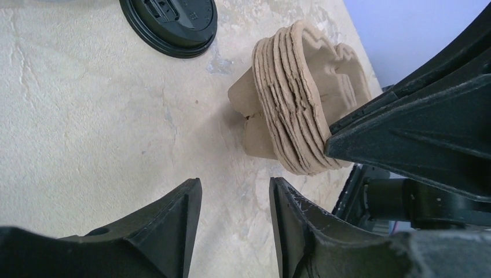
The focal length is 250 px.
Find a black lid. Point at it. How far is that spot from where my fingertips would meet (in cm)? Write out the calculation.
Where the fingertips would meet: pixel (236, 183), depth ≈ 14.8 cm
Black lid: pixel (174, 23), depth ≈ 20.6 cm
Forward = object depth - fingertip depth = 20.6 - 14.8 = 5.8 cm
Right of the fingertips ≈ -5.5 cm
Down from the fingertips ≈ -12.3 cm
Straight-line distance = √(forward² + right² + down²) = √(5.8² + (-5.5)² + (-12.3)²) = 14.7 cm
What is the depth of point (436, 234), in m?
0.033
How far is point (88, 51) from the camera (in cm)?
17.9
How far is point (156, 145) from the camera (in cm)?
20.2
